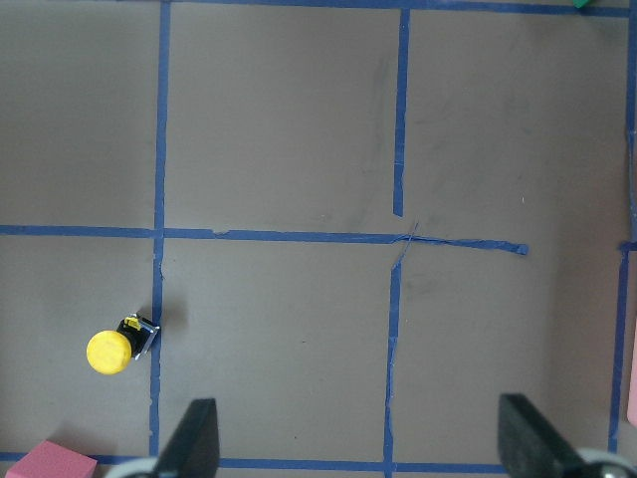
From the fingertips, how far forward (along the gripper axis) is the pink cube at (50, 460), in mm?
About 258 millimetres
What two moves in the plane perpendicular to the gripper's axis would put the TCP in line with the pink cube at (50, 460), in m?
0.273 metres left, then 0.181 metres down
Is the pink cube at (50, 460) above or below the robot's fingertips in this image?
Below
